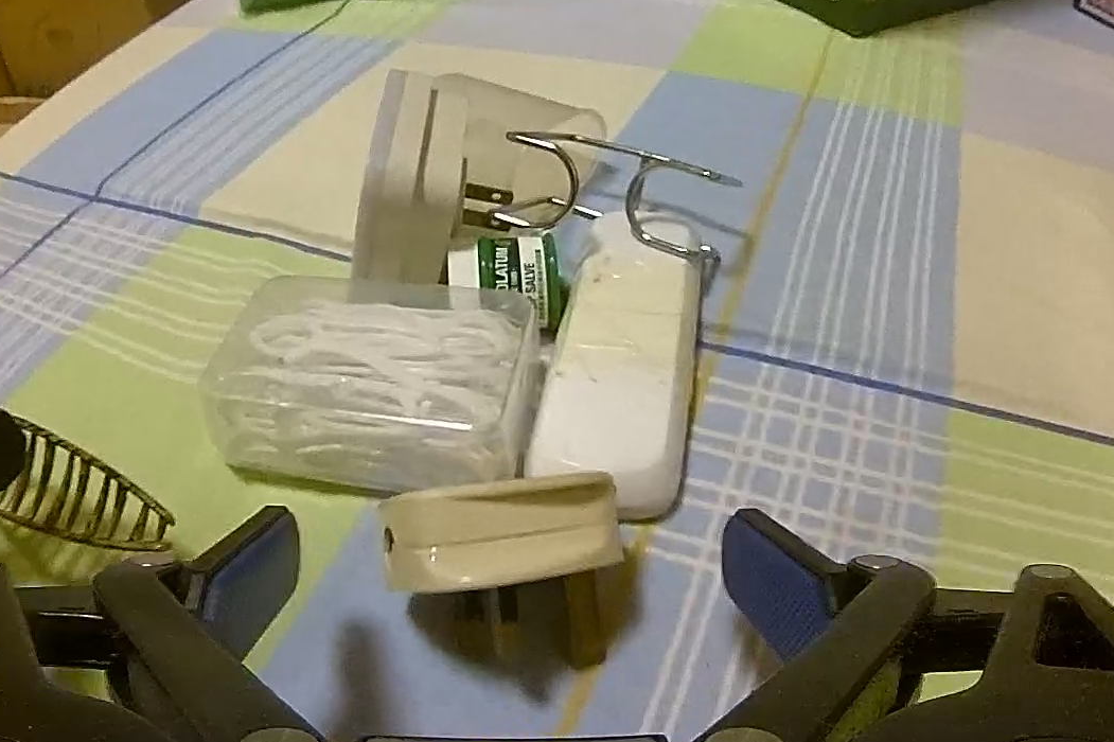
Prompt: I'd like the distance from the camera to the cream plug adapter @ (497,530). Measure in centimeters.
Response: Depth: 15.1 centimeters.

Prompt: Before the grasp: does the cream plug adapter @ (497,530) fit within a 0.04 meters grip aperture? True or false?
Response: True.

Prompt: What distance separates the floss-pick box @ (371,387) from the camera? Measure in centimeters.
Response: Approximately 20.3 centimeters.

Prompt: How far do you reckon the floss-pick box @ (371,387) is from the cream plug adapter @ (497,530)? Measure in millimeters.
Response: ~67 millimeters

